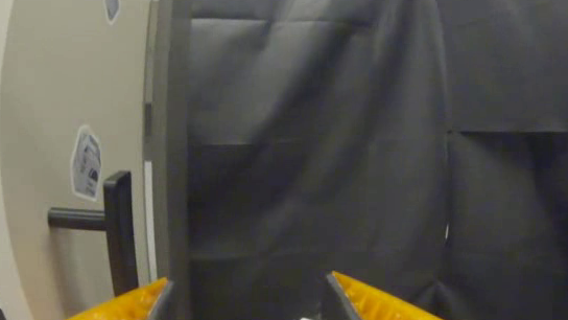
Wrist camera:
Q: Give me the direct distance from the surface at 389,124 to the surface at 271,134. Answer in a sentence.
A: Measured in 3D, the distance from the surface at 389,124 to the surface at 271,134 is 0.357 m.
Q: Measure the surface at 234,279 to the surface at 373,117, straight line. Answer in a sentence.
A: The surface at 373,117 lies at a distance from the surface at 234,279 of about 0.679 m.
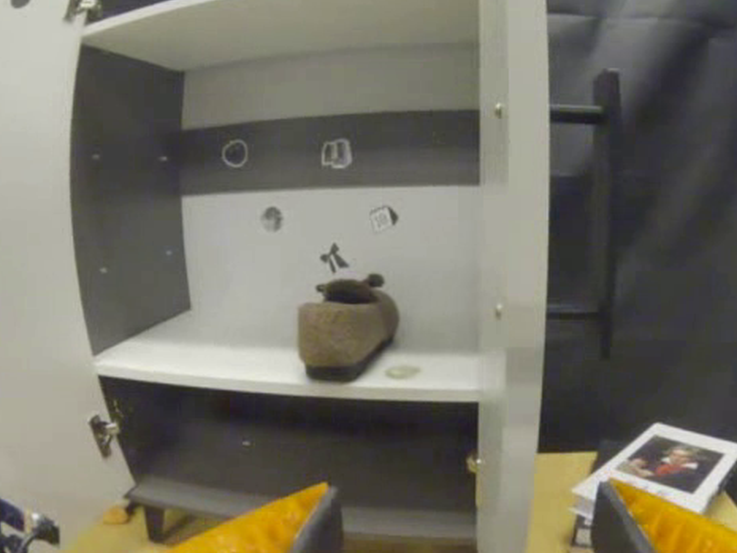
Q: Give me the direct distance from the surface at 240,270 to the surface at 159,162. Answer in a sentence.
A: Measured in 3D, the distance from the surface at 240,270 to the surface at 159,162 is 0.233 m.
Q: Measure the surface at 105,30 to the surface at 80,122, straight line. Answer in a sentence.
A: The surface at 80,122 lies at a distance from the surface at 105,30 of about 0.127 m.
